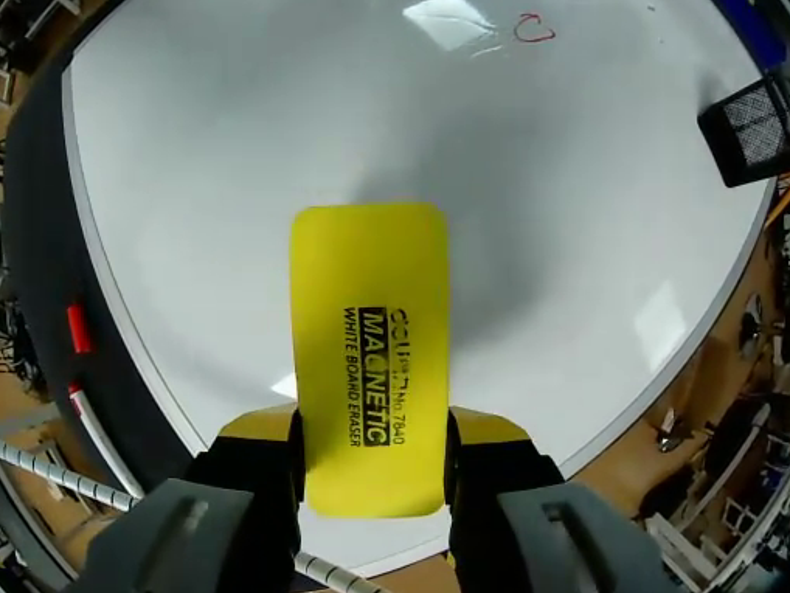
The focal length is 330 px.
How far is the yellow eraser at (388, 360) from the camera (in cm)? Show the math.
Real size ≈ 4.3 cm
Edges: (295, 360), (447, 360)
Size in the image = 447 - 295 = 152 px
Distance = focal length × real size / size in the image = 330 × 4.3 / 152 = 9.3 cm
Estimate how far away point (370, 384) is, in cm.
8.7
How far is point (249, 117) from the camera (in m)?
0.175
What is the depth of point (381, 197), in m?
0.169
